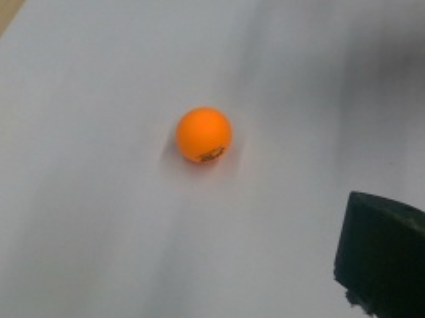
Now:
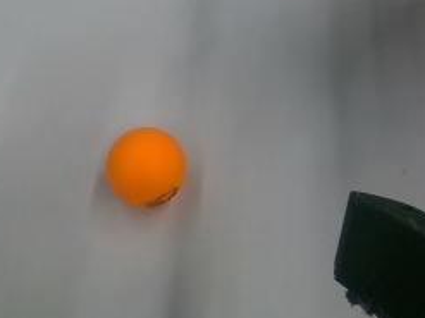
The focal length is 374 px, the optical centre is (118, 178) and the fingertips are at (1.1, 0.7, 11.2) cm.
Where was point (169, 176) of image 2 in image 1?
[218, 138]
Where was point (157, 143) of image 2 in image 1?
[212, 116]
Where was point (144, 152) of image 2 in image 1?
[203, 121]
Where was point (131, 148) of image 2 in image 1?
[194, 119]
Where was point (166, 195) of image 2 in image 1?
[215, 151]
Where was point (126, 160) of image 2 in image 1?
[190, 126]
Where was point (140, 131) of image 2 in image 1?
[201, 109]
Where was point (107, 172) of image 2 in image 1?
[176, 134]
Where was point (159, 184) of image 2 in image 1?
[210, 143]
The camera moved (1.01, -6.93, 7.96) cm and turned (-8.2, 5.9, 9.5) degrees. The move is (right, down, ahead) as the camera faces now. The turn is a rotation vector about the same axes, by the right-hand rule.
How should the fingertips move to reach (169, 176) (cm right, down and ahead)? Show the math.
In image 1: (218, 138)
Lens distortion: small
With the camera's turn undone = (218, 138) rotated by (8.2, -5.9, -9.5) degrees = (168, 71)
Shift in y = 71 - 176 = -105 px
Pixels from centre = 71 - 178 = -107 px
Depth = (focal length * move down - pixels from centre * move ahead) / shift = (374 * (-6.93) - (-107) * 7.96) / (-105) = (-2591.82 - (-851.72)) / (-105) = -1740.1 / (-105) = 16.6 cm
Right of the camera = (x - centre x) * depth / focal length = (169 - 118) * 16.6 / 374 = 2.3 cm
Down from the camera = (y - centre y) * depth / focal length = (176 - 178) * 16.6 / 374 = -0.1 cm
From the fingertips = (right, down, depth) - fingertips = (2.3, -0.1, 16.6) - (1.1, 0.7, 11.2) = (1.2, -0.8, 5.4) cm
Between the fingers? no
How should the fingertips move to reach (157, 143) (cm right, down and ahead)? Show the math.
In image 1: (212, 116)
Lens distortion: small
With the camera's turn undone = (212, 116) rotated by (8.2, -5.9, -9.5) degrees = (159, 49)
Shift in y = 49 - 143 = -94 px
Pixels from centre = 49 - 178 = -129 px
Depth = (focal length * move down - pixels from centre * move ahead) / shift = (374 * (-6.93) - (-129) * 7.96) / (-94) = (-2591.82 - (-1026.84)) / (-94) = -1564.98 / (-94) = 16.6 cm
Right of the camera = (x - centre x) * depth / focal length = (157 - 118) * 16.6 / 374 = 1.7 cm
Down from the camera = (y - centre y) * depth / focal length = (143 - 178) * 16.6 / 374 = -1.6 cm
From the fingertips = (right, down, depth) - fingertips = (1.7, -1.6, 16.6) - (1.1, 0.7, 11.2) = (0.6, -2.3, 5.4) cm
Between the fingers? no
